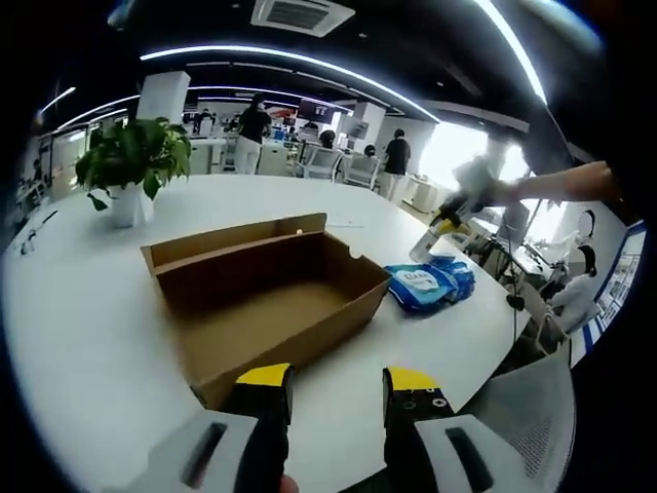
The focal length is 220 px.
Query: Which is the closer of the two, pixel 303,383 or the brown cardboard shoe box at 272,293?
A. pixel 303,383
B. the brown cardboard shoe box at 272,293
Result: A
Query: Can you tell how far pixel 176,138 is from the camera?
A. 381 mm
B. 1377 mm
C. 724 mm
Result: A
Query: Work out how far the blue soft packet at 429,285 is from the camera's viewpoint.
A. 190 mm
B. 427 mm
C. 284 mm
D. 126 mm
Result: B
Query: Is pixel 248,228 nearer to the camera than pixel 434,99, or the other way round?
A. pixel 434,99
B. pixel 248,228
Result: B
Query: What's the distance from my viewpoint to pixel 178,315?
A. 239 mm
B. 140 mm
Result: A
